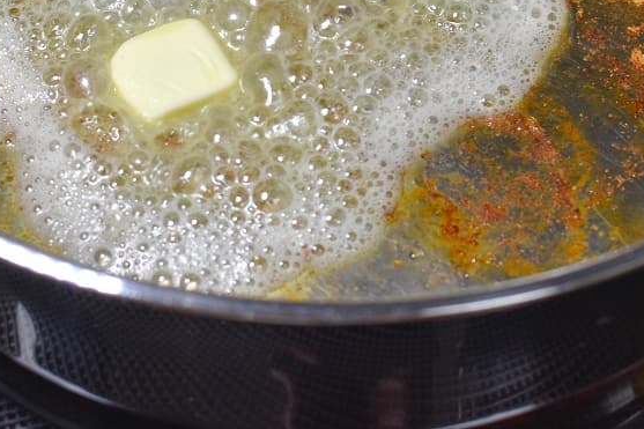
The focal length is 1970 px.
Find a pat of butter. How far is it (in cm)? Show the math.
Pixel: (170, 68)
Edge pixels: (112, 80), (227, 58)
Span in pixels = √((227 - 112)² + (80 - 58)²) = 117 px
True span ≈ 2.7 cm
Distance = focal length · true span / span in pixels = 1970 · 2.7 / 117 = 45.5 cm
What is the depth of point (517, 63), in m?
0.472
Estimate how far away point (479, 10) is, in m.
0.482
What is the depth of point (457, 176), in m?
0.449
